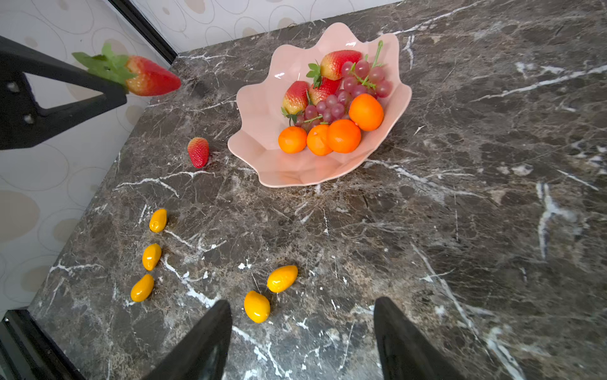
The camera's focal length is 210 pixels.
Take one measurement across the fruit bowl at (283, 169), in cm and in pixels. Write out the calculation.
Physical span: about 23.9 cm
Opposite edges: (254, 169), (392, 33)
Apparent span = sqrt((392 - 254)^2 + (169 - 33)^2) = 194 px
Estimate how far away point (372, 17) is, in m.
0.400
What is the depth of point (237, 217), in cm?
33.6
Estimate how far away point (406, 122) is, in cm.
29.1
